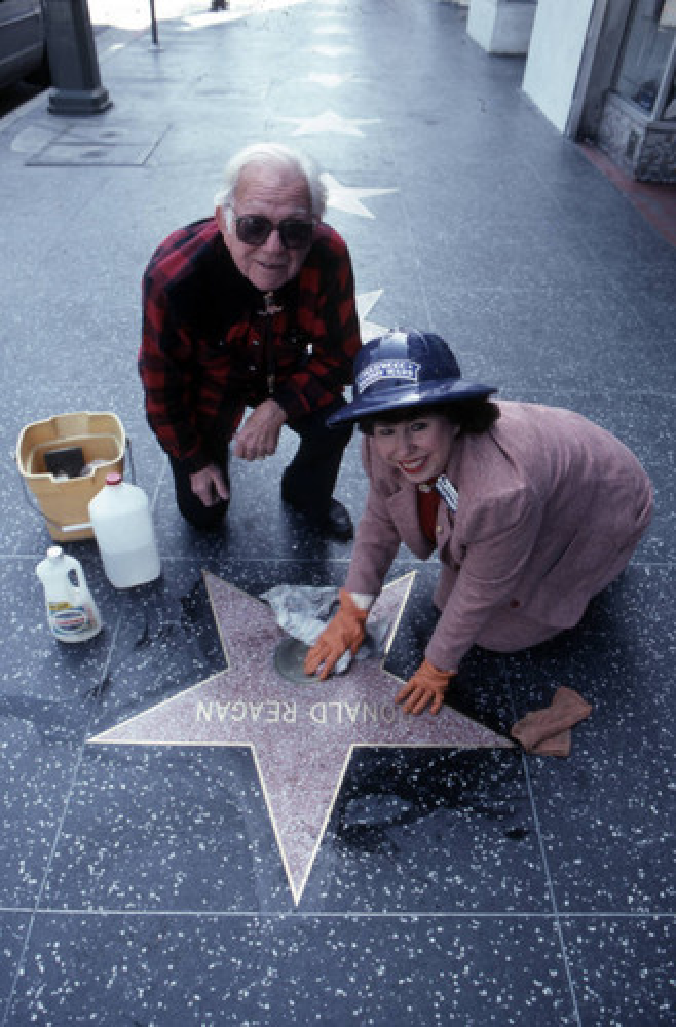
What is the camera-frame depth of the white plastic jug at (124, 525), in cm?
231.6
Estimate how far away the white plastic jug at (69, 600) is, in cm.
217.4
